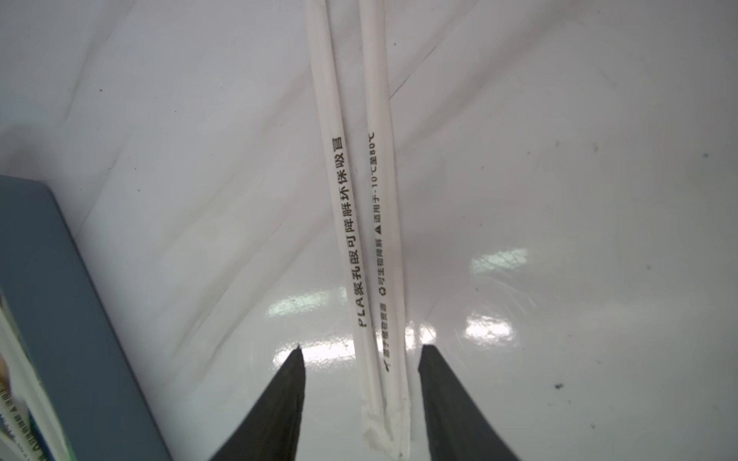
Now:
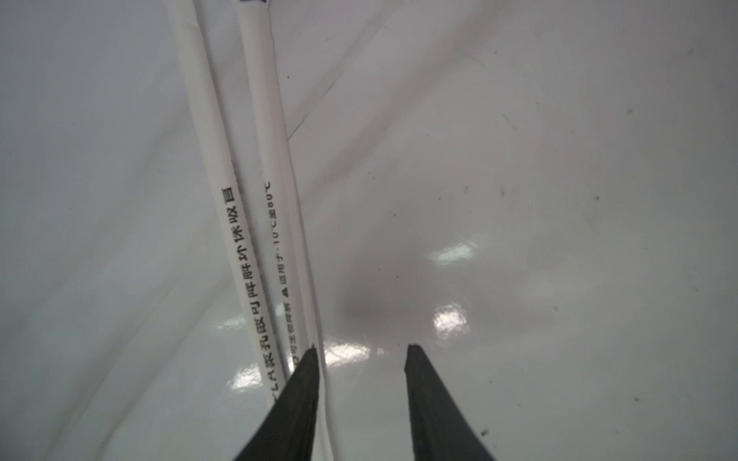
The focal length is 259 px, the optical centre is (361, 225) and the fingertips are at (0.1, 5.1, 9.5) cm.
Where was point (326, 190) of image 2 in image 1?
[421, 142]
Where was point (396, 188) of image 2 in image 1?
[485, 142]
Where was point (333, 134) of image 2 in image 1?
[431, 92]
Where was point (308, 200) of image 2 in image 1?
[402, 152]
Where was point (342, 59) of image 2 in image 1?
[444, 26]
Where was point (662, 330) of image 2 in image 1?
out of view
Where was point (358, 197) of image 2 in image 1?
[449, 149]
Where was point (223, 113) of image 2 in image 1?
[337, 76]
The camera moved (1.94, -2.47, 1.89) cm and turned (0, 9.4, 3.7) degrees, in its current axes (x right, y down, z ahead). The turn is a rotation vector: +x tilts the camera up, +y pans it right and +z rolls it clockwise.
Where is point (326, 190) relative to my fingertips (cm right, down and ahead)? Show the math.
In image 1: (421, 142)
Lens distortion: small
Corrected for the turn = (421, 142) rotated by (0, -9.4, -3.7) degrees = (372, 142)
Shift in y = 142 - 190 = -48 px
Pixels from centre = 142 - 225 = -83 px
Depth = (focal length · move down - pixels from centre · move ahead) / shift = (259 · (-2.47) - (-83) · 1.89) / (-48) = (-639.73 - (-156.87)) / (-48) = -482.86 / (-48) = 10.1 cm
Right of the camera = (x - centre x) · depth / focal length = (326 - 361) · 10.1 / 259 = -1.4 cm
Down from the camera = (y - centre y) · depth / focal length = (190 - 225) · 10.1 / 259 = -1.4 cm
From the fingertips = (right, down, depth) - fingertips = (-1.4, -1.4, 10.1) - (0.1, 5.1, 9.5) = (-1.5, -6.5, 0.6) cm
Would the fingertips close on that exact spot? no
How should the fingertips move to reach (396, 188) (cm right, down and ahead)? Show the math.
In image 1: (485, 142)
Lens distortion: small
Corrected for the turn = (485, 142) rotated by (0, -9.4, -3.7) degrees = (431, 141)
Shift in y = 141 - 188 = -47 px
Pixels from centre = 141 - 225 = -84 px
Depth = (focal length · move down - pixels from centre · move ahead) / shift = (259 · (-2.47) - (-84) · 1.89) / (-47) = (-639.73 - (-158.76)) / (-47) = -480.97 / (-47) = 10.2 cm
Right of the camera ≈ 1.4 cm
Down from the camera ≈ -1.3 cm
From the fingertips = (right, down, depth) - fingertips = (1.4, -1.3, 10.2) - (0.1, 5.1, 9.5) = (1.3, -6.4, 0.7) cm
Would the fingertips close on that exact spot? no
